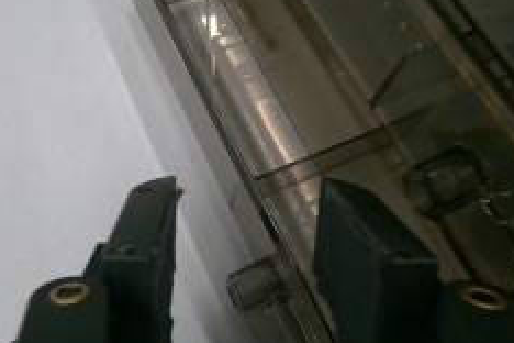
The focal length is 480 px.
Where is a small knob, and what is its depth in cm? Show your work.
Pixel: (253, 284)
Opposite edges: (232, 296), (279, 278)
Size in the image = √((279 - 232)² + (296 - 278)²) = 50 px
True size ≈ 1.1 cm
Distance = focal length × true size / size in the image = 480 × 1.1 / 50 = 10.6 cm
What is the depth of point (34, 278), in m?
0.13
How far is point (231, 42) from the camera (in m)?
0.15
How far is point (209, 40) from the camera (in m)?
0.15
